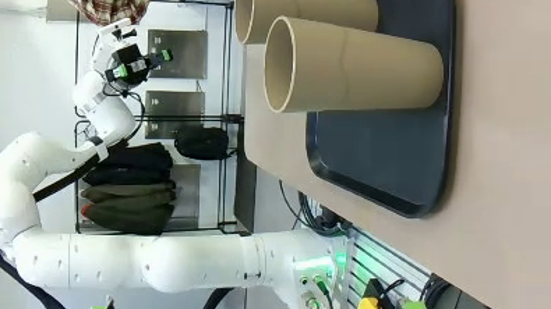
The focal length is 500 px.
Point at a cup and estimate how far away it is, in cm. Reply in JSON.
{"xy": [322, 67], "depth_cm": 40.7}
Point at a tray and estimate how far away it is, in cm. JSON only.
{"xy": [385, 155], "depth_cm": 56.4}
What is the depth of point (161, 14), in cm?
410.5
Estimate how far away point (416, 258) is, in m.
0.507
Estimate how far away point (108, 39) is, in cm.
107.4
